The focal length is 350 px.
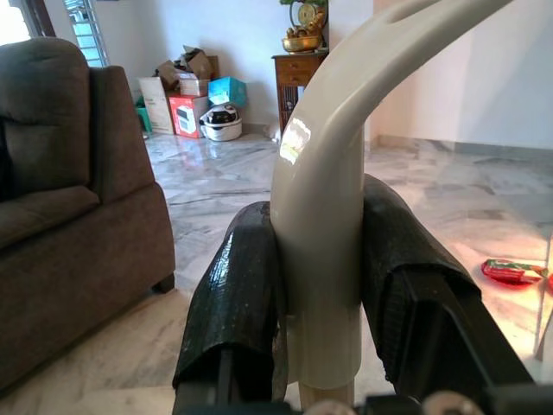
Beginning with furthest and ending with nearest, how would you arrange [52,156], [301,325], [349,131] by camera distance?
[52,156] > [301,325] > [349,131]

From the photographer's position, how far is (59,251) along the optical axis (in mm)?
901

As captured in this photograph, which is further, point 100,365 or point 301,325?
point 100,365

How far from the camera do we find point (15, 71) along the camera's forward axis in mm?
859

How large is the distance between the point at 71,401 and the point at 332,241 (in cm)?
115.7

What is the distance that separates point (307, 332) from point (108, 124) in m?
1.018

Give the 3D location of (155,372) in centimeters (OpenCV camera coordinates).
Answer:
(-34.0, 48.1, 98.8)

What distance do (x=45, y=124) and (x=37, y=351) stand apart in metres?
0.598

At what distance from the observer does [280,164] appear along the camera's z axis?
0.244ft

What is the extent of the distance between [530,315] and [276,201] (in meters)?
1.236

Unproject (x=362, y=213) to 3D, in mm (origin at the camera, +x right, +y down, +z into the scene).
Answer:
(19, 2, 75)

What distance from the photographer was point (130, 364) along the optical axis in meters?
1.022

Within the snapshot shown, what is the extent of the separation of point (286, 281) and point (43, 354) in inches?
44.86

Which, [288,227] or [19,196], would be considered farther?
[19,196]

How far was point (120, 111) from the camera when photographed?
3.178ft

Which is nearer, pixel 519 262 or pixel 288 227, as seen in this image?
pixel 288 227

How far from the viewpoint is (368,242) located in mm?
72

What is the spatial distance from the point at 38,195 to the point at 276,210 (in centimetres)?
102.3

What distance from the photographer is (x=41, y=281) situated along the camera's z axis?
0.887 meters

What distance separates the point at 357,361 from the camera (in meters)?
0.098

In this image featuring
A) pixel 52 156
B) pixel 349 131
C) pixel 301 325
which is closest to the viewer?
pixel 349 131

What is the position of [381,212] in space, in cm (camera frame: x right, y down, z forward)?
(2.3, 0.2, 7.5)

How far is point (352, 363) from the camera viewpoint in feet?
0.317
